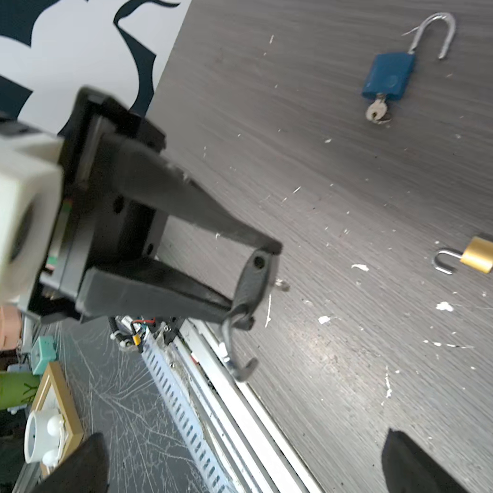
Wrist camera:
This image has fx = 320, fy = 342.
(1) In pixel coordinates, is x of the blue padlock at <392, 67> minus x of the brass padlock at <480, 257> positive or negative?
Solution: negative
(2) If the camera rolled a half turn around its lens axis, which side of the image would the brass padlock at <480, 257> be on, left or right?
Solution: left
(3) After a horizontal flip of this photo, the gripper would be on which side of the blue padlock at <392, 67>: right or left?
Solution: right
